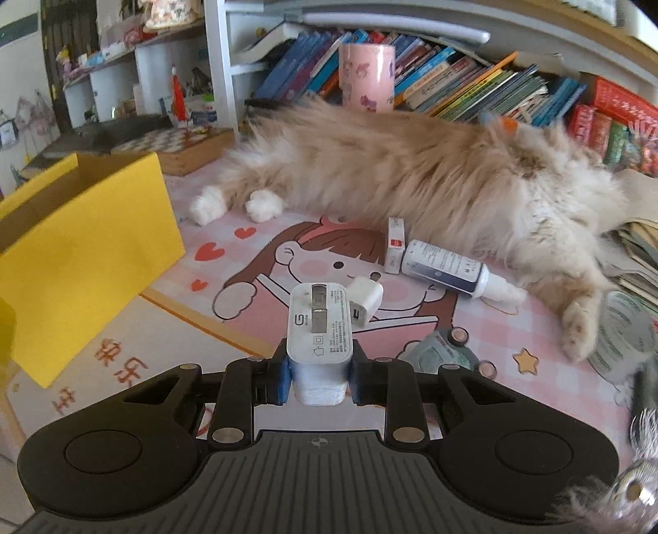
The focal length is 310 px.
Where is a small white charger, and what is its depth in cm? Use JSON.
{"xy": [364, 302], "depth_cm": 22.0}
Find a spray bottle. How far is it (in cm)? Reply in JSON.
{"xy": [448, 269], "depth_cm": 24.2}
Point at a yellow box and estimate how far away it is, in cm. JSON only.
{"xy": [82, 246], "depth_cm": 19.5}
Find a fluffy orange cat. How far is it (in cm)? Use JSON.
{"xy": [411, 172], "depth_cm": 27.6}
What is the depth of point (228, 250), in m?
0.31
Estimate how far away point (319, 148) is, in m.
0.31
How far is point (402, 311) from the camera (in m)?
0.24
